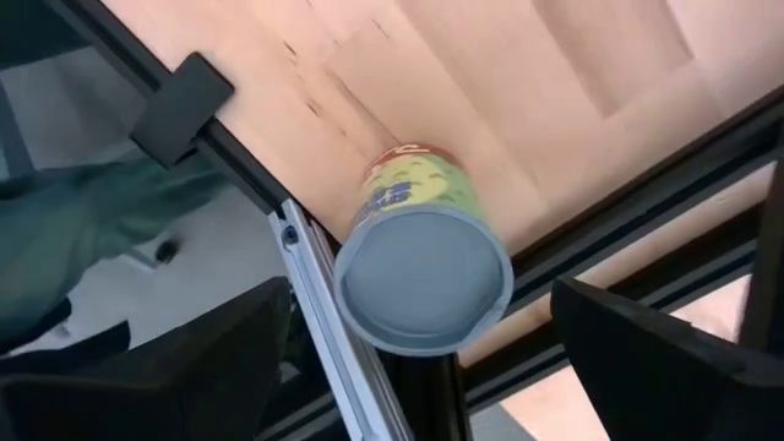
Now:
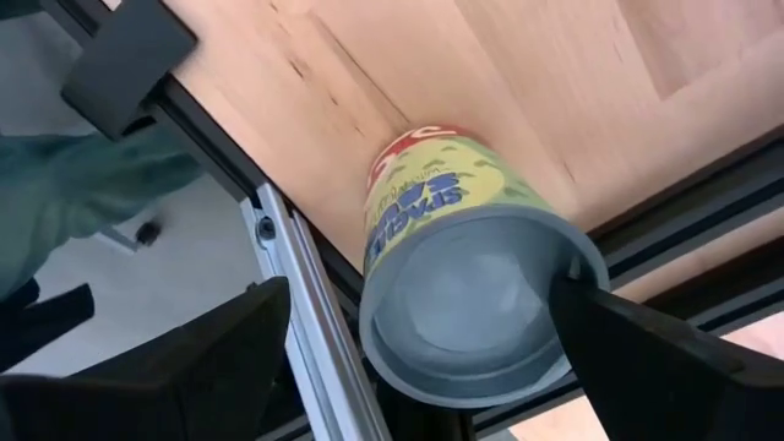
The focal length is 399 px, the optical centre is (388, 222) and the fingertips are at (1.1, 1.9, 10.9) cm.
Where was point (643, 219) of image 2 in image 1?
[600, 214]
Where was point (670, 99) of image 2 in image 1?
[609, 118]
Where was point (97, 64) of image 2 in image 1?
[159, 112]
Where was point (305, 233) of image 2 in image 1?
[321, 237]
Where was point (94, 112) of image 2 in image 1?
[153, 147]
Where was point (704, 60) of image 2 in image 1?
[632, 87]
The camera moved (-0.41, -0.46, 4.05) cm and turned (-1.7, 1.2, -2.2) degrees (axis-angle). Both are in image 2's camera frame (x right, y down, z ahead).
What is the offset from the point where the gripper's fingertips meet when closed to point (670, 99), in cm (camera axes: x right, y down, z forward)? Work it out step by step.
In image 1: (609, 118)
Lens distortion: small
Without the rotation = (609, 118) rotated by (1.7, -1.2, 2.2) degrees = (604, 115)
Disparity in x = 604 - 670 = -66 px
Pixels from centre = 604 - 388 = 216 px
Depth = (focal length * move right - pixels from centre * move ahead) / disparity = (399 * (-0.41) - 216 * 4.05) / (-66) = (-163.59 - 874.8) / (-66) = -1038.39 / (-66) = 15.7 cm
Right of the camera = (x - centre x) * depth / focal length = (670 - 388) * 15.7 / 399 = 11.1 cm
Down from the camera = (y - centre y) * depth / focal length = (99 - 222) * 15.7 / 399 = -4.8 cm
From the fingertips = (right, down, depth) - fingertips = (11.1, -4.8, 15.7) - (1.1, 1.9, 10.9) = (10.0, -6.7, 4.8) cm
Between the fingers? no
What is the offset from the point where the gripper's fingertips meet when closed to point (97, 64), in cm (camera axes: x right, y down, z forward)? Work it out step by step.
In image 1: (159, 112)
Lens distortion: small
Without the rotation = (159, 112) rotated by (1.7, -1.2, 2.2) degrees = (150, 89)
Disparity in x = 150 - 97 = 53 px
Pixels from centre = 150 - 388 = -238 px
Depth = (focal length * move right - pixels from centre * move ahead) / disparity = (399 * (-0.41) - (-238) * 4.05) / 53 = (-163.59 - (-963.9)) / 53 = 800.31 / 53 = 15.1 cm
Right of the camera: about -11.2 cm
Down from the camera: about -6.1 cm
From the fingertips = (right, down, depth) - fingertips = (-11.2, -6.1, 15.1) - (1.1, 1.9, 10.9) = (-12.3, -8.0, 4.2) cm
Between the fingers? no
